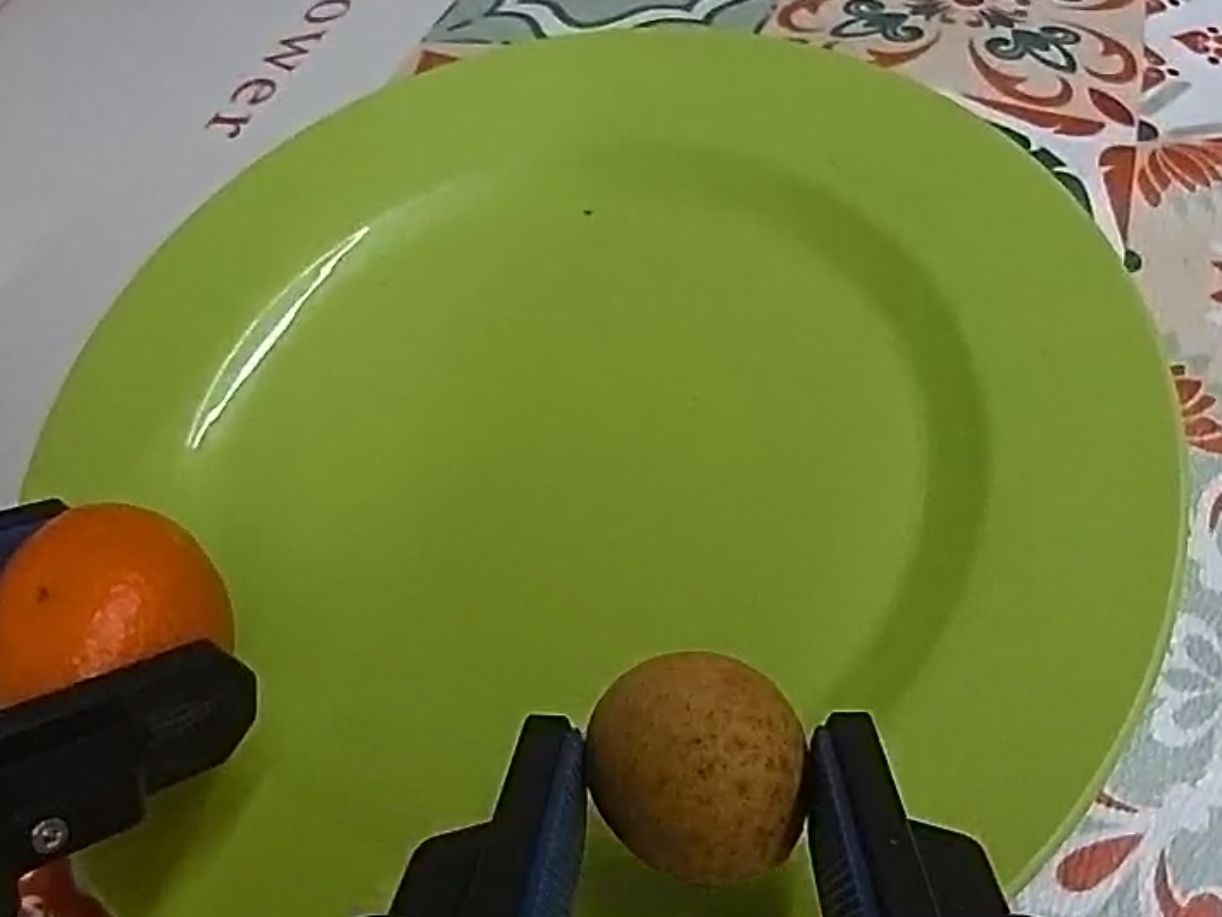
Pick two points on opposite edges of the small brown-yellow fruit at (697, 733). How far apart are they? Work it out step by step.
Real span: about 2.7 cm
Edges: (697, 650), (697, 886)
Apparent span = 886 - 650 = 236 px
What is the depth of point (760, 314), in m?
0.206
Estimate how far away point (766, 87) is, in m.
0.225
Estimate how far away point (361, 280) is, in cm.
22.5
